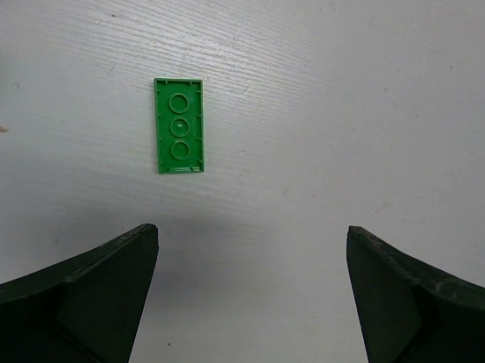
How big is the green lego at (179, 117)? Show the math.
Actual span ≈ 6.4 cm
Edges: (178, 79), (181, 172)
Span in pixels = √((181 - 178)² + (172 - 79)²) = 93 px
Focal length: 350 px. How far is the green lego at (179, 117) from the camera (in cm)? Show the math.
Distance = focal length · actual span / span in pixels = 350 · 6.4 / 93 = 24.1 cm
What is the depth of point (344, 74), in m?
0.28
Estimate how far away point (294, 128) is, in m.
0.27
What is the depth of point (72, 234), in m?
0.24
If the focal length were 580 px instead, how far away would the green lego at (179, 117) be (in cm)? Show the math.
Distance = focal length · actual span / span in pixels = 580 · 6.4 / 93 = 39.9 cm
